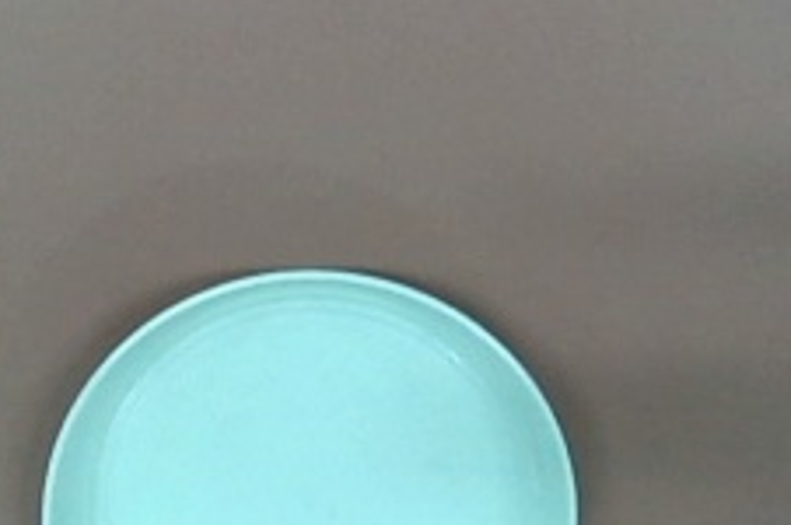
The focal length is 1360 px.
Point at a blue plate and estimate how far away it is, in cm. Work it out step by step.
Position in the image: (309, 519)
Endpoints: (43, 518), (575, 518)
Span in the image = 575 - 43 = 532 px
Actual span: about 19.8 cm
Depth = focal length * actual span / span in the image = 1360 * 19.8 / 532 = 50.6 cm
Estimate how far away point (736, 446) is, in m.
0.525
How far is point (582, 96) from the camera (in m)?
0.497
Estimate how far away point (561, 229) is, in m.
0.506
